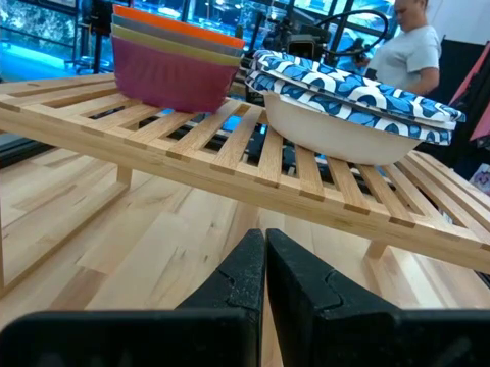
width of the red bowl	4.5 cm
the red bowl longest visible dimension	9.8 cm
